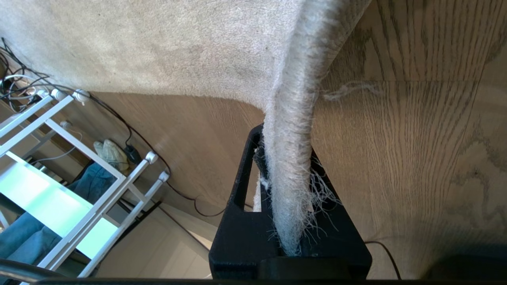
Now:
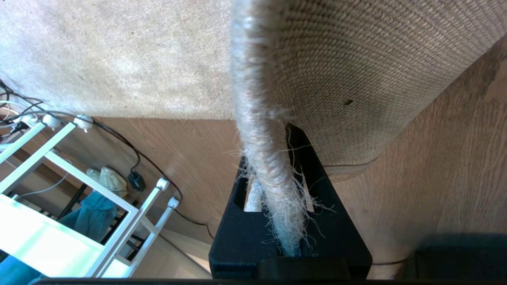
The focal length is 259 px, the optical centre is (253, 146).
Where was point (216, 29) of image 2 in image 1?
[156, 11]
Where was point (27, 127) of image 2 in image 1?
[40, 99]
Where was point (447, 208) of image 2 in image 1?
[372, 186]
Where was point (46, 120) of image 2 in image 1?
[54, 94]
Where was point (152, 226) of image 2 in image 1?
[141, 194]
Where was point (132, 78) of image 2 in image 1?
[108, 56]
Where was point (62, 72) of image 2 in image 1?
[58, 49]
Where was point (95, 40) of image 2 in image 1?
[75, 21]
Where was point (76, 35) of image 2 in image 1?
[60, 15]
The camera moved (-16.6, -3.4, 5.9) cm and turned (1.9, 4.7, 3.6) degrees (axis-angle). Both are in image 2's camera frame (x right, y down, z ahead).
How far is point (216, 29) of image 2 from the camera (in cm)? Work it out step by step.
Same point in image 1: (156, 11)
Lens distortion: small
Corrected for the turn = (156, 11) rotated by (-1.9, -4.7, -3.6) degrees = (124, 24)
Parallax in x = 124 - 216 = -92 px
Pixels from centre = 124 - 253 = -129 px
Depth = (focal length * move right - pixels from centre * move ahead) / parallax = (259 * (-16.6) - (-129) * 5.9) / (-92) = (-4299.4 - (-761.1)) / (-92) = -3538.3 / (-92) = 38.5 cm
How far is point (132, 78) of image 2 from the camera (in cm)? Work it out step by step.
Same point in image 1: (108, 56)
Lens distortion: small
Corrected for the turn = (108, 56) rotated by (-1.9, -4.7, -3.6) degrees = (75, 71)
Parallax in x = 75 - 132 = -57 px
Pixels from centre = 75 - 253 = -178 px
Depth = (focal length * move right - pixels from centre * move ahead) / parallax = (259 * (-16.6) - (-178) * 5.9) / (-57) = (-4299.4 - (-1050.2)) / (-57) = -3249.2 / (-57) = 57.0 cm
